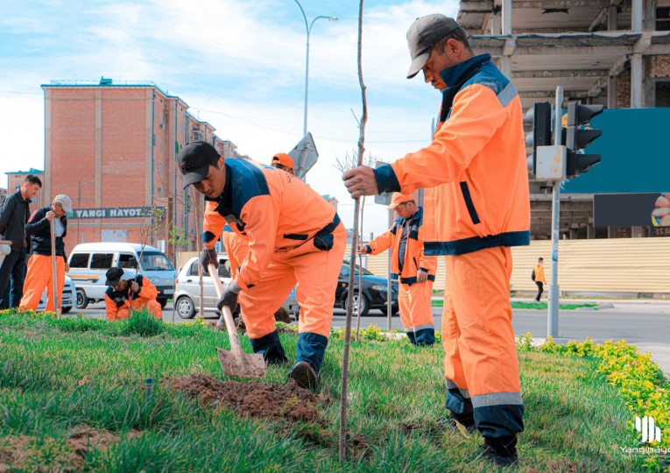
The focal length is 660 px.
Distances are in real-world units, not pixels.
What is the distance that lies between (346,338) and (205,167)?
79.7 inches

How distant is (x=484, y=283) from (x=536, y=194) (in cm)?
2730

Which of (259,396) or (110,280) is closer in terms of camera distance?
(259,396)

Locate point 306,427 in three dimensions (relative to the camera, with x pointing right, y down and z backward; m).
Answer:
(-0.14, 0.92, -3.19)

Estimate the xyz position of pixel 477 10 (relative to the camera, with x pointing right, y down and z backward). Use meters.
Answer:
(6.64, -10.50, -30.75)

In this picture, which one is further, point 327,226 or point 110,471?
point 327,226

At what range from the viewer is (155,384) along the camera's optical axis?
322 centimetres

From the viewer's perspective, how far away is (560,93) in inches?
382

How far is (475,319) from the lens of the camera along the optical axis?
324cm

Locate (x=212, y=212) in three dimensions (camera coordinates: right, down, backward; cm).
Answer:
(-104, -20, -560)

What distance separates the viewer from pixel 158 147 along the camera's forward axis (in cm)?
6369

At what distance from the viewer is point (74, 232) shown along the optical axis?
61.8 meters

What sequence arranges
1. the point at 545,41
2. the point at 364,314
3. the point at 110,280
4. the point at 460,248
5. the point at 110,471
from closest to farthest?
the point at 110,471 < the point at 460,248 < the point at 110,280 < the point at 364,314 < the point at 545,41

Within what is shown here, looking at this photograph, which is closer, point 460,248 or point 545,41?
point 460,248

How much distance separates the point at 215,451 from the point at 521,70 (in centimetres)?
3037

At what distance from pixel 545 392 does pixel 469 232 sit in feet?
6.87

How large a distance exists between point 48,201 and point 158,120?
1353cm

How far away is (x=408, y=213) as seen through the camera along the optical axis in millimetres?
8398

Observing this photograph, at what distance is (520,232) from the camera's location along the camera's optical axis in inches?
132

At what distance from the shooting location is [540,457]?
3.31m

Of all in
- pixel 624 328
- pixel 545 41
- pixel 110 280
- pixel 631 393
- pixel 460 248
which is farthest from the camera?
pixel 545 41

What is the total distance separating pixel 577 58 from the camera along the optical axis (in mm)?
27734

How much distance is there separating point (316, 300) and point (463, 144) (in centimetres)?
210
